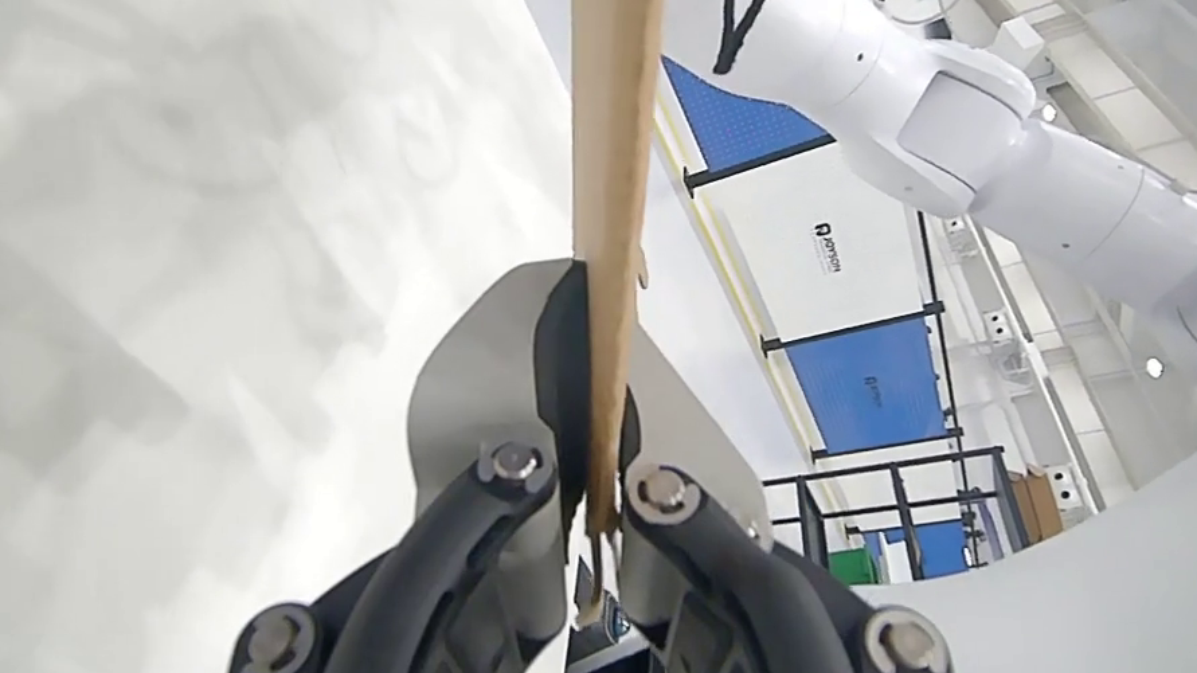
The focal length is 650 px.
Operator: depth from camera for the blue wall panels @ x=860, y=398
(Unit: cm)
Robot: roughly 394.8 cm
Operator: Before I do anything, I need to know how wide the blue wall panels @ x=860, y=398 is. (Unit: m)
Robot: roughly 0.775 m
